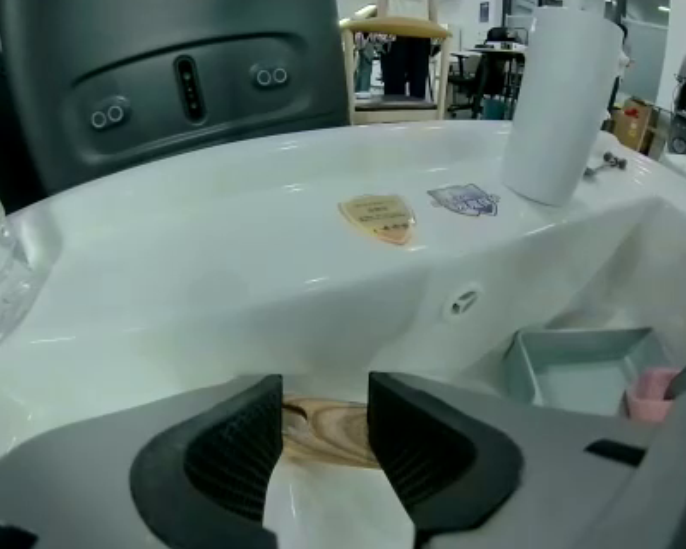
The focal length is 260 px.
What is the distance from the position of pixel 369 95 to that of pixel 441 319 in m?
1.091

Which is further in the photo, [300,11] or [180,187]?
[300,11]

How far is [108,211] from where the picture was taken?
12.1 cm

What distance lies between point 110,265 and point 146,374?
6.1 cm

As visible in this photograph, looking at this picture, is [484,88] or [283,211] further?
[484,88]

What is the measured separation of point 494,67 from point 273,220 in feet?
11.996

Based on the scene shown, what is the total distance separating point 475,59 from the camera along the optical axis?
95.15 inches

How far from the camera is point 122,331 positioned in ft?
0.277

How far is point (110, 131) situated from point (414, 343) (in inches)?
17.13

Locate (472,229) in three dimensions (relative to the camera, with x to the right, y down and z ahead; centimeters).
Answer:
(6.6, -2.2, 12.4)

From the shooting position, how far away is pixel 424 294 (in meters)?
0.118

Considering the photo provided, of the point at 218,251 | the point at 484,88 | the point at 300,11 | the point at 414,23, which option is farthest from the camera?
the point at 484,88

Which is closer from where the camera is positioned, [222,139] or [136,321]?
[136,321]

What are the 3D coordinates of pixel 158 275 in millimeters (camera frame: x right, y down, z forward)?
(-85, 2, 103)

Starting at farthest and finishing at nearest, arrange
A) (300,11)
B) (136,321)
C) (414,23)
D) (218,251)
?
(414,23) > (300,11) > (218,251) > (136,321)

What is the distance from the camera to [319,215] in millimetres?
130

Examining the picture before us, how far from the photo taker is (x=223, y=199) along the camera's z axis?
0.138 m

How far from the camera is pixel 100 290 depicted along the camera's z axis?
9.6 cm

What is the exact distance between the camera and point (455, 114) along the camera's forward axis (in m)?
2.755

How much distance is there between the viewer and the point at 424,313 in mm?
125

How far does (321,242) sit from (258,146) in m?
0.079

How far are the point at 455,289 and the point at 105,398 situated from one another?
18.5cm

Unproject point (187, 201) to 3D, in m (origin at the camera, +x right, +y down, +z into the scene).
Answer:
(-0.092, -0.042, 0.134)
